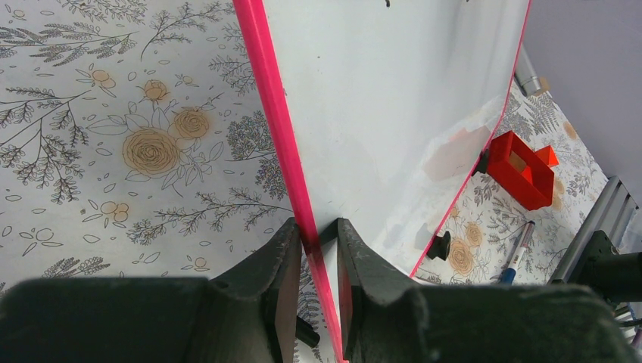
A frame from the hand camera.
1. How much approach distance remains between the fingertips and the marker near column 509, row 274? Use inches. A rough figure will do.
Around 3 in forward.
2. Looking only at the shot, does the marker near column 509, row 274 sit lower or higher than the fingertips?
The marker near column 509, row 274 is lower in the shot.
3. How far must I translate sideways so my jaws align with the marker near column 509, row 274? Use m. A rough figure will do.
Roughly 0.22 m right for the marker near column 509, row 274.
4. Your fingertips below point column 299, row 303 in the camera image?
No.
